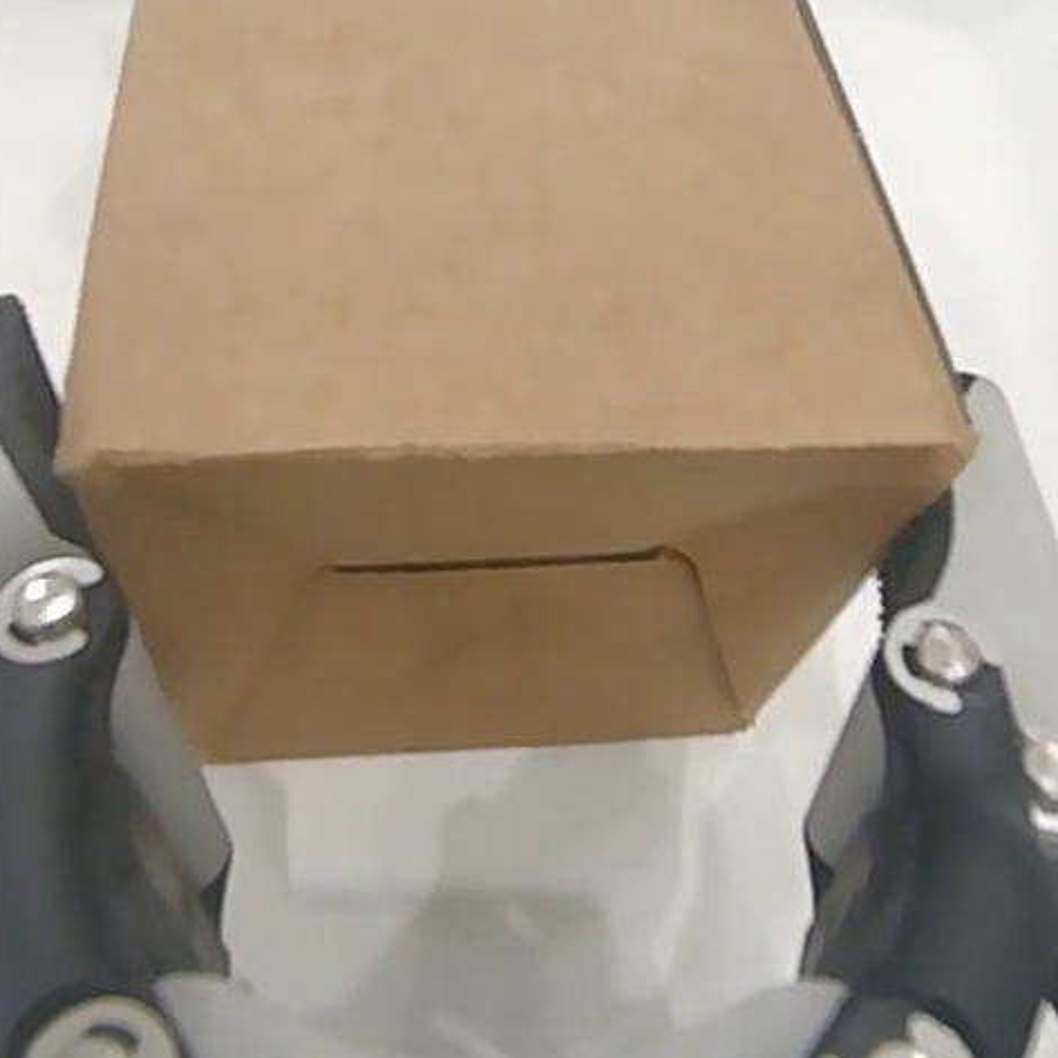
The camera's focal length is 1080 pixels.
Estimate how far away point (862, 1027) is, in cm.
6.1
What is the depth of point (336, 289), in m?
0.096
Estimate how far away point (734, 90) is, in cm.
11.6
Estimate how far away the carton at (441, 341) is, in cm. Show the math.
Actual span ~ 7.8 cm
Edges: (79, 313), (955, 382)
Span in pixels = sqrt((955 - 79)**2 + (382 - 313)**2) = 879 px
Distance from the camera = focal length * actual span / span in pixels = 1080 * 7.8 / 879 = 9.6 cm
